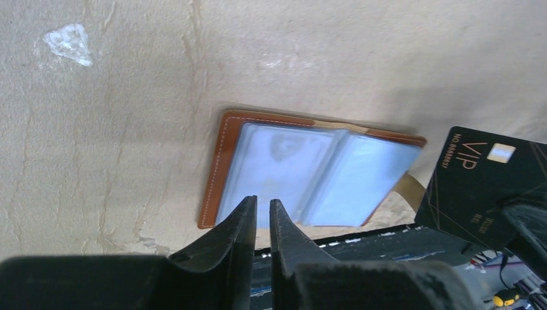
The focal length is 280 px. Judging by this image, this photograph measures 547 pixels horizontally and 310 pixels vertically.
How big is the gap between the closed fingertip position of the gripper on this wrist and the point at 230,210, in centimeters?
5.9

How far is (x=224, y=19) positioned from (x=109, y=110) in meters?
0.07

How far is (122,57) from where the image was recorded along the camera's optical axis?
125 millimetres

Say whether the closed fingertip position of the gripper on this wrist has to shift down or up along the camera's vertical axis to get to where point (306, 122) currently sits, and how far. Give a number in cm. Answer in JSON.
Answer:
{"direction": "up", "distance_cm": 4.6}

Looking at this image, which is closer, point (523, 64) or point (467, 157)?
point (467, 157)

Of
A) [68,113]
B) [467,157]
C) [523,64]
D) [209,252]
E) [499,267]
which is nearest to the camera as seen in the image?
[209,252]

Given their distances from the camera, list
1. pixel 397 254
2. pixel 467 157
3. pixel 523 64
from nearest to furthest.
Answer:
1. pixel 467 157
2. pixel 523 64
3. pixel 397 254

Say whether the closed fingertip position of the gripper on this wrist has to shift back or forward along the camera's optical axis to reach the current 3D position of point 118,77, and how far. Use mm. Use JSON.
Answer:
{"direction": "back", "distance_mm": 19}

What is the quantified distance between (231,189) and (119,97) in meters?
0.08

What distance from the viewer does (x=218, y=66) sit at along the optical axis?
5.50 inches

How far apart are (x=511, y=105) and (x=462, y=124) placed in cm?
4.7

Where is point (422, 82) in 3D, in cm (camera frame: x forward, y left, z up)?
(18.5, -9.7, 5.0)

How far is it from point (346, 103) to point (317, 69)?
0.03m

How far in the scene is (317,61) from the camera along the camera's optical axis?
0.15 metres

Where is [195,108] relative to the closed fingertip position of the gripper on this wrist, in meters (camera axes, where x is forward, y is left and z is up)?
(0.002, 0.037, 0.051)

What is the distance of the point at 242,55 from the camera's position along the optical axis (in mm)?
140

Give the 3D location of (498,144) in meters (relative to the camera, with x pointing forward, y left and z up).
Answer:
(0.150, -0.121, 0.007)

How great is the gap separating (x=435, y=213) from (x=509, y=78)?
122 mm

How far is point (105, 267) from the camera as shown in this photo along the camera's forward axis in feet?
0.10

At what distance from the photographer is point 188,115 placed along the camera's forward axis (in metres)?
0.15

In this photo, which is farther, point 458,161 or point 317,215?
point 317,215

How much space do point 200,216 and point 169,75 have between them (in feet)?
0.35

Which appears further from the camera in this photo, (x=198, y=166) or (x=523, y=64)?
(x=523, y=64)

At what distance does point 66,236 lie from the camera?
0.18 meters

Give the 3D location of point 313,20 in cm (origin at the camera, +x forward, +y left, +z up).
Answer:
(13.8, -1.8, 6.9)

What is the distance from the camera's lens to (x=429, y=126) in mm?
216

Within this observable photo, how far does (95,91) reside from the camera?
0.428 ft
